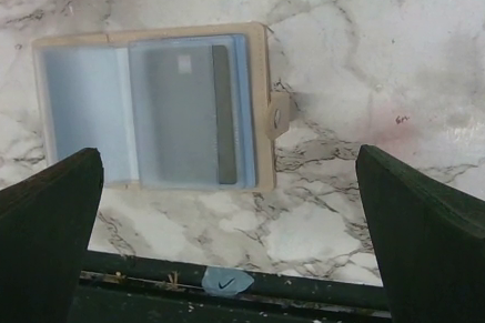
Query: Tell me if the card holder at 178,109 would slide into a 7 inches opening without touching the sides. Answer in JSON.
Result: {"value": true}
